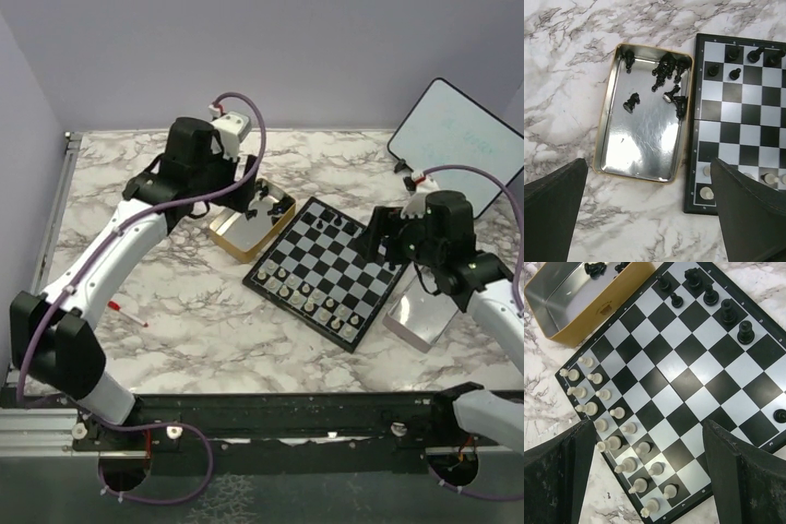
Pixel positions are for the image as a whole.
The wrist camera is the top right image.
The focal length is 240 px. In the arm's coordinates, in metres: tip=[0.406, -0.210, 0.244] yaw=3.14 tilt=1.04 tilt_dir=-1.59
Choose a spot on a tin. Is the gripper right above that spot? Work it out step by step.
Tin: pixel (644, 143)
Where the gripper would land: (649, 169)
Offset right in the picture ~ -0.008 m
Offset up in the picture ~ 0.040 m
Picture right, in the arm's axes = (cos(yaw), sin(yaw)) = (cos(3.14), sin(3.14)) = (-1.000, 0.002)
Picture up, in the arm's axes = (-sin(yaw), cos(yaw)) = (-0.002, -1.000)
Move = offset right * picture right + offset up * picture up = -0.008 * (-1.000, 0.002) + 0.040 * (-0.002, -1.000) = (0.008, -0.040) m
Goal = tip + move = (0.406, -0.210) + (0.008, -0.040) = (0.414, -0.250) m
Distance to move = sqrt(0.008**2 + (-0.040)**2) = 0.041 m
Lined up (within 0.02 m)? 0.041 >= 0.02, so no
